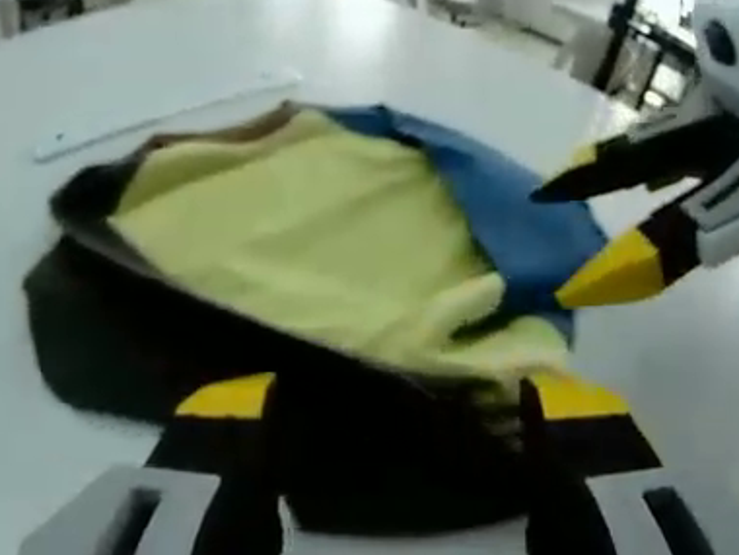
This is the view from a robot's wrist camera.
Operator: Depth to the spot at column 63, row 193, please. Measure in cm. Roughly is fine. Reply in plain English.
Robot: The photo places the spot at column 63, row 193 at a depth of 21 cm.
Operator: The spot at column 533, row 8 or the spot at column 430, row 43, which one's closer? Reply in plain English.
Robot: When the spot at column 430, row 43 and the spot at column 533, row 8 are compared by distance to the camera, the closer is the spot at column 430, row 43.
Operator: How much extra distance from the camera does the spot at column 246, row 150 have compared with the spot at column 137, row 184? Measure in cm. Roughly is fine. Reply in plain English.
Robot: The front-to-back separation from the spot at column 137, row 184 back to the spot at column 246, row 150 is 5 cm.
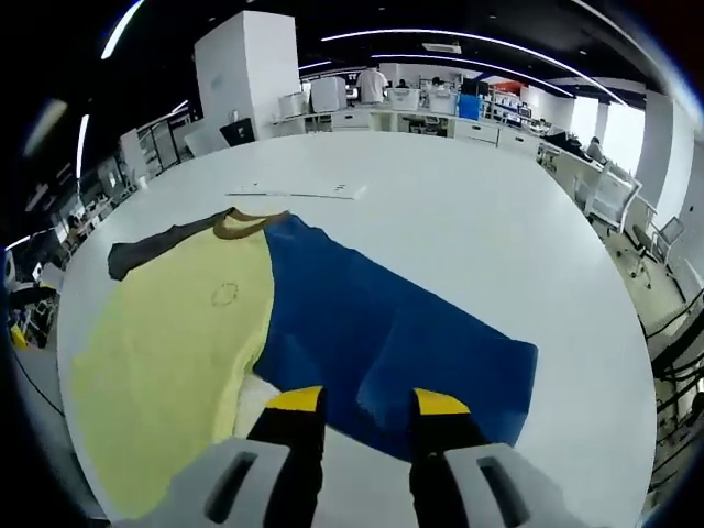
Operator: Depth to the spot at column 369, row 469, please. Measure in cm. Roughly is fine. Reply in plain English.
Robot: The photo places the spot at column 369, row 469 at a depth of 10 cm.
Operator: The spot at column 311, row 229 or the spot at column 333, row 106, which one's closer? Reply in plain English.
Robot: When the spot at column 333, row 106 and the spot at column 311, row 229 are compared by distance to the camera, the closer is the spot at column 311, row 229.
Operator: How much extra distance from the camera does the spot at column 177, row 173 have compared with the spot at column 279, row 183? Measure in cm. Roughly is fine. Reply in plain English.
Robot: The front-to-back separation from the spot at column 279, row 183 back to the spot at column 177, row 173 is 42 cm.
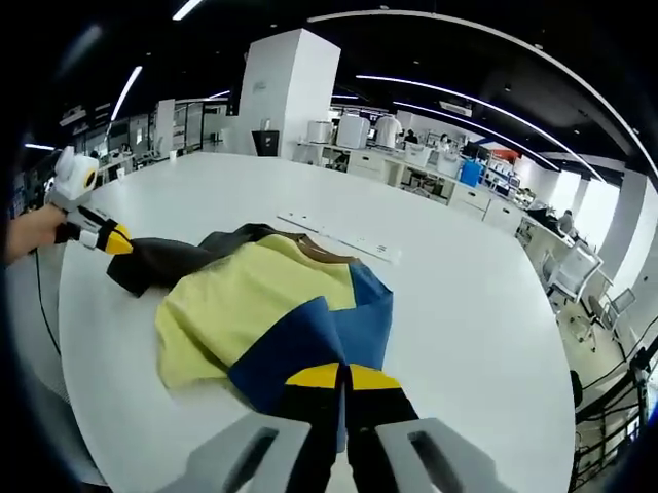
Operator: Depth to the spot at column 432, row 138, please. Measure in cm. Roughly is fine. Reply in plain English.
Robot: The photo places the spot at column 432, row 138 at a depth of 471 cm.
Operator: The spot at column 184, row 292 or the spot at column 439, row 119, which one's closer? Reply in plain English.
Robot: When the spot at column 439, row 119 and the spot at column 184, row 292 are compared by distance to the camera, the closer is the spot at column 184, row 292.
